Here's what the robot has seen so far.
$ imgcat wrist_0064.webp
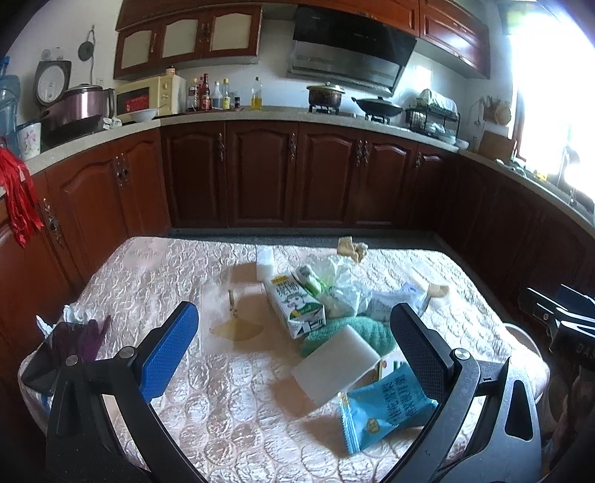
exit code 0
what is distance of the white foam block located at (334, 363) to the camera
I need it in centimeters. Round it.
22 cm
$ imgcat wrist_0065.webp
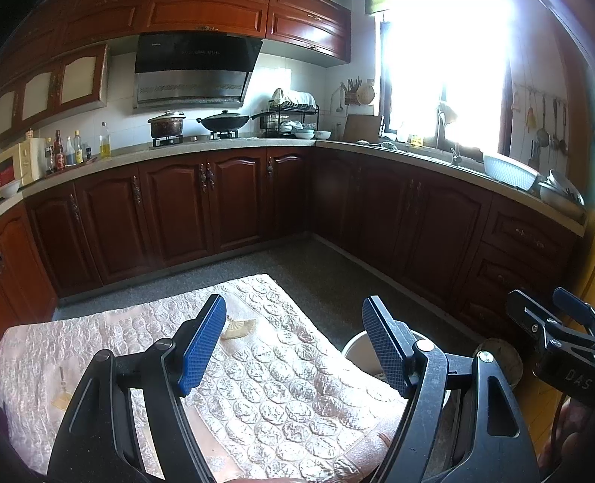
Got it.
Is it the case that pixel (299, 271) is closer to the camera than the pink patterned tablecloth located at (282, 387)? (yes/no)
no
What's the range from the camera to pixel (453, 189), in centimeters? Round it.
94 cm
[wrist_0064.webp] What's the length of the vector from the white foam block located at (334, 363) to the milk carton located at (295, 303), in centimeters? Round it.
9 cm
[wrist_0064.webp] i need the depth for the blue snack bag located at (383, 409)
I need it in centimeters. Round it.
18 cm
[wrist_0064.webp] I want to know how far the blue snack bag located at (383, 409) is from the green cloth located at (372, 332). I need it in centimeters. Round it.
10 cm
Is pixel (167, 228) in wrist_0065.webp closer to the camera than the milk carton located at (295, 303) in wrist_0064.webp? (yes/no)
no
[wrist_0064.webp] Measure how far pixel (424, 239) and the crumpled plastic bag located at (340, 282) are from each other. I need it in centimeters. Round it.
167 cm
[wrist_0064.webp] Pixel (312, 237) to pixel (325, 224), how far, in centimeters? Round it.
12 cm
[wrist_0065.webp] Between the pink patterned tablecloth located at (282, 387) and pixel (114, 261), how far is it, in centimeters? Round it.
132 cm
